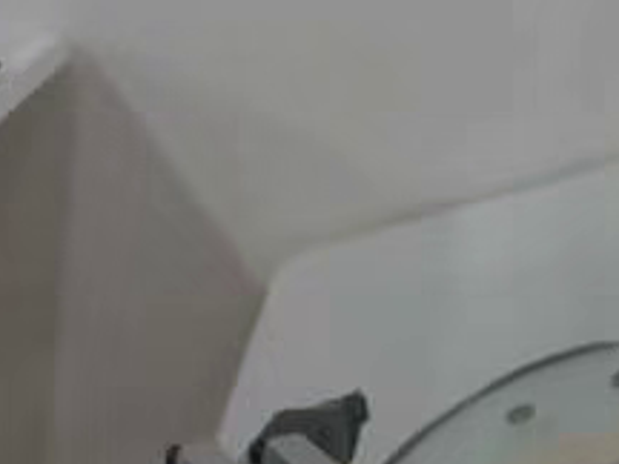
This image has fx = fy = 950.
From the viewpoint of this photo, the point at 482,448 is 17.8 in away.
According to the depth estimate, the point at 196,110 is 27.3 in from the camera.
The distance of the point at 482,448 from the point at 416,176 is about 10.9 in.
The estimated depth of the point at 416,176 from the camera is 27.1 in.
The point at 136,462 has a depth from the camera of 34.5 in.
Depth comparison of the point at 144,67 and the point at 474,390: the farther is the point at 144,67.
